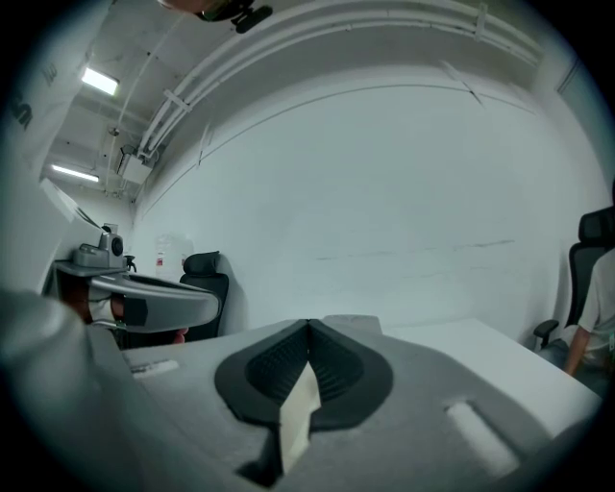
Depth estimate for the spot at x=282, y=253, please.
approx. 0.737m

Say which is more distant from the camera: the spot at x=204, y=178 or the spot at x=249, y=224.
the spot at x=204, y=178

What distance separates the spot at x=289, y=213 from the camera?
approx. 0.744m

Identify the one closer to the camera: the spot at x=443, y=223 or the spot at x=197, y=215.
the spot at x=443, y=223

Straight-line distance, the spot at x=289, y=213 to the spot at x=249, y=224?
approx. 0.277m

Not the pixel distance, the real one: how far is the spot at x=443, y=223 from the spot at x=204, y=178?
approx. 1.769m

